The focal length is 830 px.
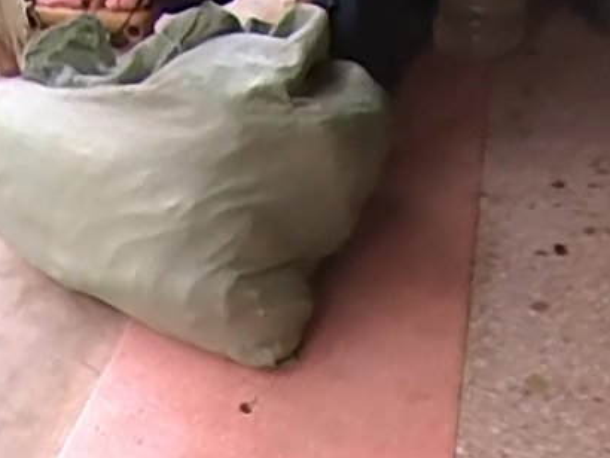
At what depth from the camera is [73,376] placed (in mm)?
1236

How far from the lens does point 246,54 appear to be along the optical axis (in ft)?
3.937

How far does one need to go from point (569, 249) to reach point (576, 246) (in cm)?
1.8

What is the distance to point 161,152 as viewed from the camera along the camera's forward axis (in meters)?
1.122

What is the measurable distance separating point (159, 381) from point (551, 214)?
77.8cm

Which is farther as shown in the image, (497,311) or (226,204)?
(497,311)

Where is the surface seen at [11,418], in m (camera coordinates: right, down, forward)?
(-0.419, 0.270, 1.173)

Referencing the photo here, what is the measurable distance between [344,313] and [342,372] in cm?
10.7

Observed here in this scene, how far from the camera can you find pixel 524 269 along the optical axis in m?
1.413

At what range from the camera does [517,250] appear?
1456 mm

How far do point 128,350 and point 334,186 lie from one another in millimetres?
392

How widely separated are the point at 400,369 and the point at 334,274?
184 mm

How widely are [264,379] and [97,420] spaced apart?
23.9 cm

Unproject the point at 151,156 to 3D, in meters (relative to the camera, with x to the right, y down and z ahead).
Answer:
(-0.209, -0.098, 1.127)

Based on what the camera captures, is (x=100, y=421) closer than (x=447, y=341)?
Yes

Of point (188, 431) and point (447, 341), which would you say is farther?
point (447, 341)

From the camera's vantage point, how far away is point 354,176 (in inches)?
48.06

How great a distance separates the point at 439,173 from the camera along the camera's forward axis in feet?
5.042

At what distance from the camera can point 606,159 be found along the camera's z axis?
5.532 ft

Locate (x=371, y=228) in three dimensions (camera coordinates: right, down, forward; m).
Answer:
(0.111, -0.001, 1.397)

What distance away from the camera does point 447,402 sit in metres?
1.173
